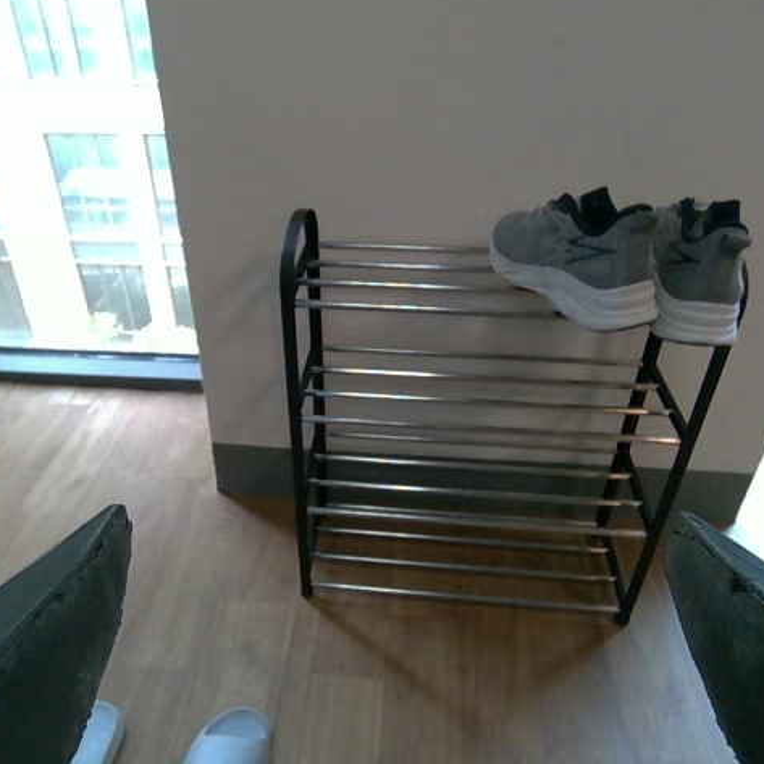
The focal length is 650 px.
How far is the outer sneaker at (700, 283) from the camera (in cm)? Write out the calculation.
Real size: about 12.5 cm
Edge pixels: (698, 343), (703, 211)
Size in the image = sqrt((703 - 698)^2 + (343 - 211)^2) = 132 px
Distance from the camera = focal length * real size / size in the image = 650 * 12.5 / 132 = 61.6 cm
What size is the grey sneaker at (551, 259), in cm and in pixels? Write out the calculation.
Real size: about 16.6 cm
Edge pixels: (491, 259), (650, 259)
Size in the image = 650 - 491 = 159 px
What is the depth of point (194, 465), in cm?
125.2
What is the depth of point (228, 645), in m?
0.925
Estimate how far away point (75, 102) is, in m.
1.240
